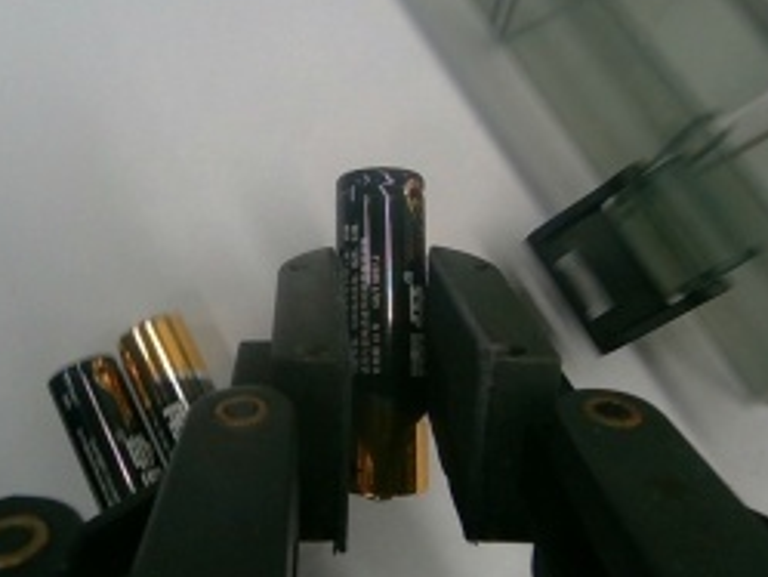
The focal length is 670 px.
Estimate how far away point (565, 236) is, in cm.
12.7
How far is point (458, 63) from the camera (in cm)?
15.5
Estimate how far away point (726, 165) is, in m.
0.102
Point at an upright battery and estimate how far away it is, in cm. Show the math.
Pixel: (380, 316)
Endpoints: (382, 168), (382, 498)
Size in the image = 498 - 168 = 330 px
Real size ≈ 4.8 cm
Depth = focal length · real size / size in the image = 670 · 4.8 / 330 = 9.7 cm
